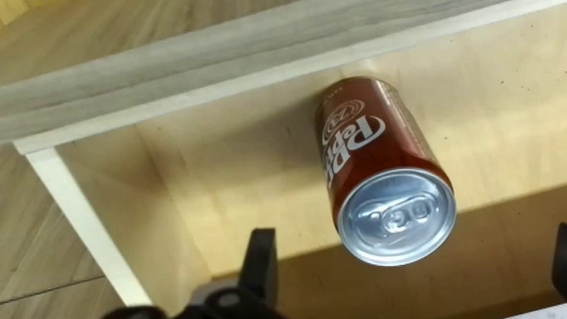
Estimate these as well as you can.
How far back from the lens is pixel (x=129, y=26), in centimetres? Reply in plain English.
Looking through the camera, pixel (x=129, y=26) is about 20.9 cm away.
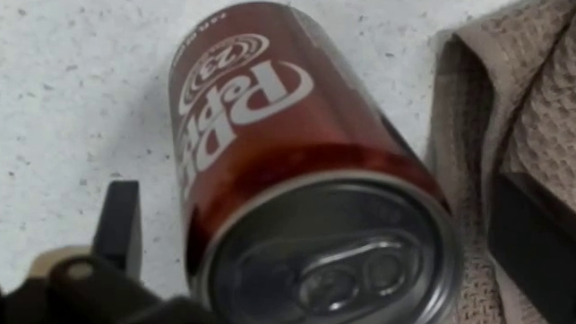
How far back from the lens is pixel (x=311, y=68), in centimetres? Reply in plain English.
Looking through the camera, pixel (x=311, y=68) is about 15.7 cm away.
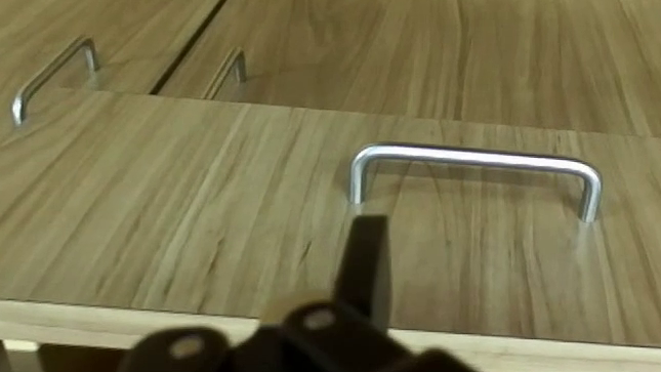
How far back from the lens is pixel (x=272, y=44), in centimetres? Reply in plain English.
Looking through the camera, pixel (x=272, y=44) is about 62.4 cm away.
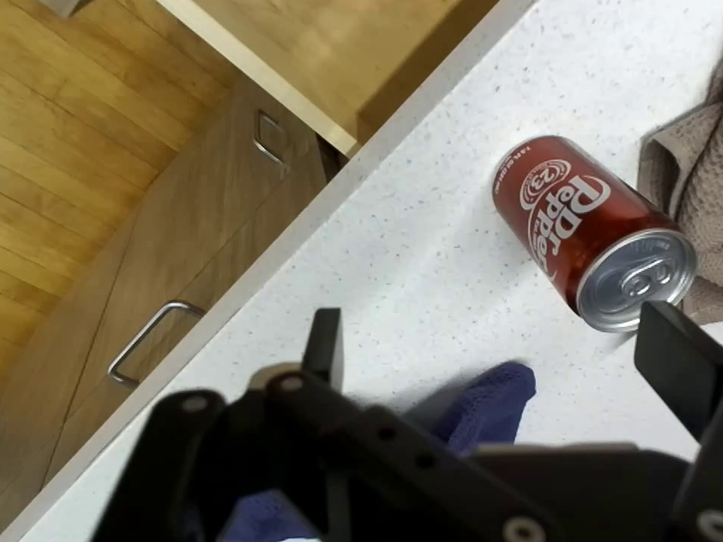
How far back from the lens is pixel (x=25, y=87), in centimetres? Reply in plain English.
Looking through the camera, pixel (x=25, y=87) is about 105.1 cm away.
